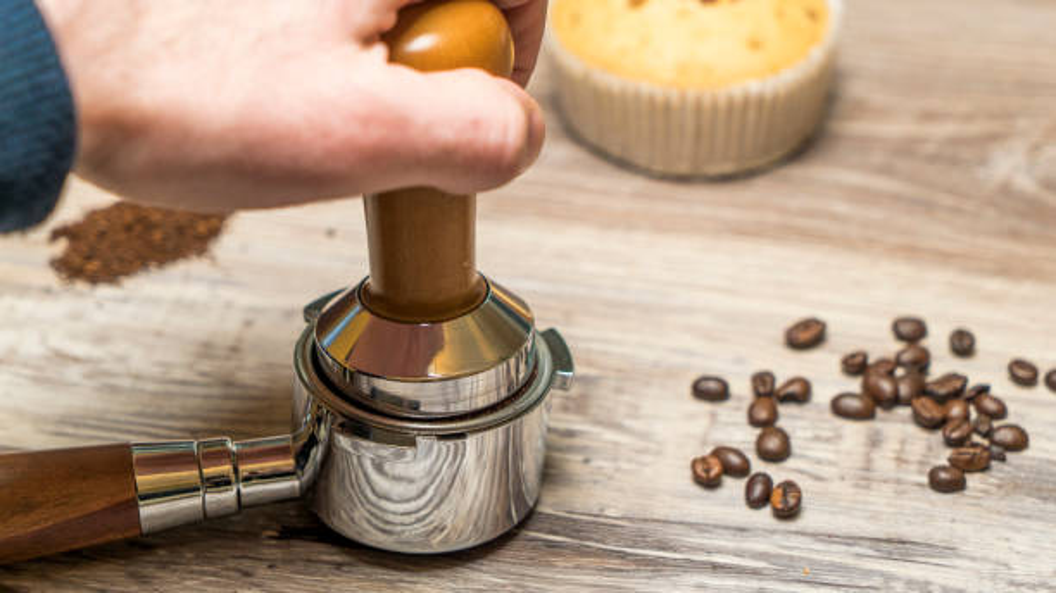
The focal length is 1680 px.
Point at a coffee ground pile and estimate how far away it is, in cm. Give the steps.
Position in the image: (132, 242)
Edge pixels: (52, 259), (223, 224)
Apparent span = √((223 - 52)² + (259 - 224)²) = 175 px
True span ≈ 5.4 cm
Distance from the camera = focal length × true span / apparent span = 1680 × 5.4 / 175 = 51.8 cm
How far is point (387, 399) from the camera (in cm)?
38.4
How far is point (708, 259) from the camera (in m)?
0.528
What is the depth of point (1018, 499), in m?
0.436
